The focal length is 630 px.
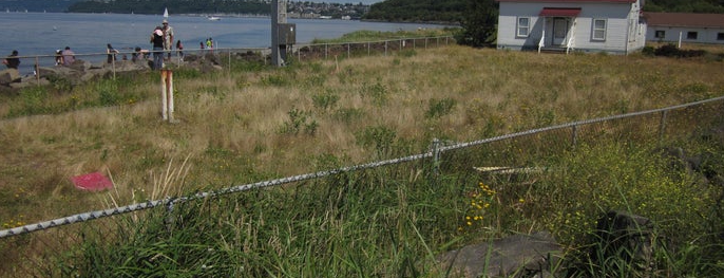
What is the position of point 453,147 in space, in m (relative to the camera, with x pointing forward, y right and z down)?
(6.63, 0.96, 0.09)

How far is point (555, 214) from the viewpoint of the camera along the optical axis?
6.37 metres

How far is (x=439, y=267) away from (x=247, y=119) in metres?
9.93

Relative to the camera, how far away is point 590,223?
5667 millimetres

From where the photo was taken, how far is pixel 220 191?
5056mm

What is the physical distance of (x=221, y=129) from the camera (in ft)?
40.7

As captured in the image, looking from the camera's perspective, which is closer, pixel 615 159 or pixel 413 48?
pixel 615 159

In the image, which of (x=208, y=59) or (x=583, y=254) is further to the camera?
(x=208, y=59)

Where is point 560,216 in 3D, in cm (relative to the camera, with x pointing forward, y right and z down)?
(601, 189, 73)

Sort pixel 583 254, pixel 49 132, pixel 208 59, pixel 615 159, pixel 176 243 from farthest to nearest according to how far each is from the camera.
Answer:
pixel 208 59 > pixel 49 132 > pixel 615 159 > pixel 583 254 > pixel 176 243

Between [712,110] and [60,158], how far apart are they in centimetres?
1265

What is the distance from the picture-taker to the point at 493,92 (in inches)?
747

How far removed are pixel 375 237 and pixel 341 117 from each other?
28.6ft

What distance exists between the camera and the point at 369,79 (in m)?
21.7

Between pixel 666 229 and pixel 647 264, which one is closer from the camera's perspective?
pixel 647 264

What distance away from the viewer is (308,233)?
5017mm

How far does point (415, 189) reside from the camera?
20.8ft

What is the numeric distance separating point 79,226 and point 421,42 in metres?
36.1

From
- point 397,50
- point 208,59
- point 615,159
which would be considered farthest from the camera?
point 397,50

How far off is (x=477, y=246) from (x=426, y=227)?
0.71 m

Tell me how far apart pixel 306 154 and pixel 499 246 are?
19.8 ft

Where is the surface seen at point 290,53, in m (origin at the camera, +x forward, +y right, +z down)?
(29.11, -3.28, -3.94)

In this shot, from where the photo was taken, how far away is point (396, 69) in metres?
25.7
